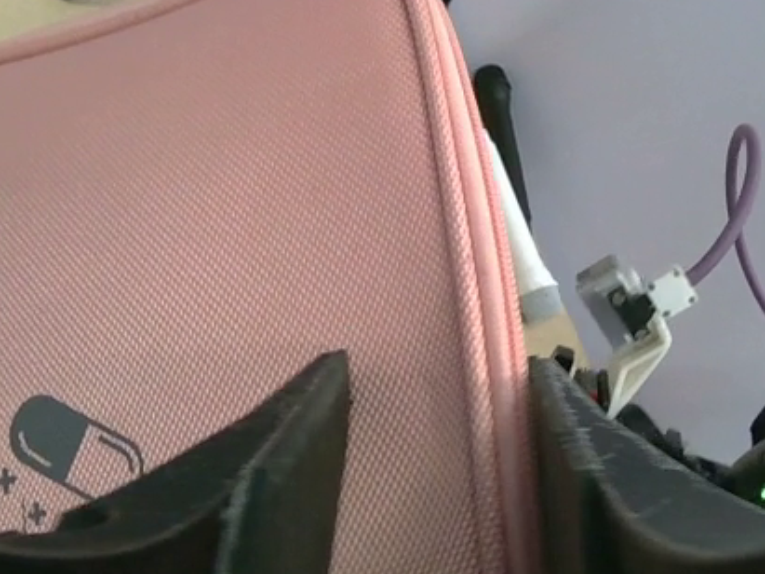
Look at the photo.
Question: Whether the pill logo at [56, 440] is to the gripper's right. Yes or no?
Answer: no

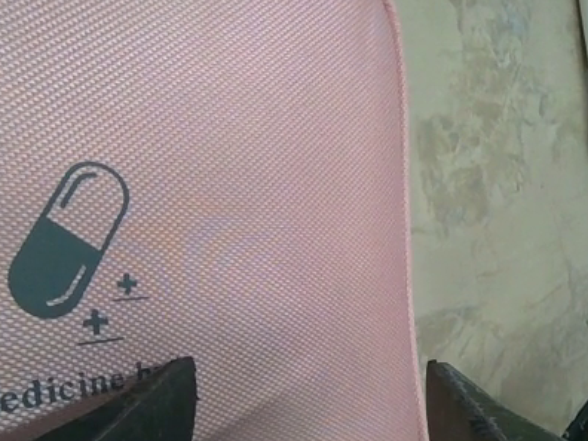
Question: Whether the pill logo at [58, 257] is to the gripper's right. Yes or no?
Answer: no

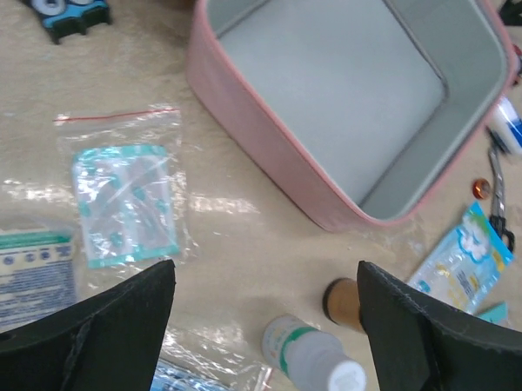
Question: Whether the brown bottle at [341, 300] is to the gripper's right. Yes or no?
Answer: yes

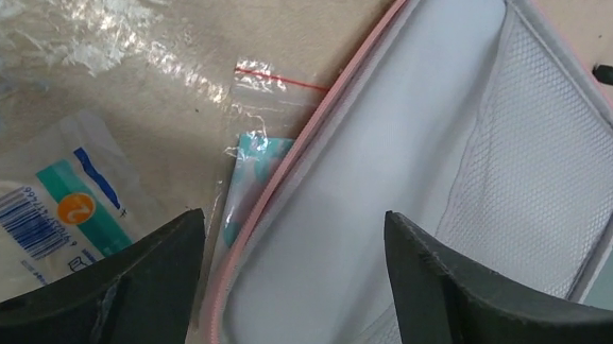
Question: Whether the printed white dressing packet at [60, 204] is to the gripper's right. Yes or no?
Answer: no

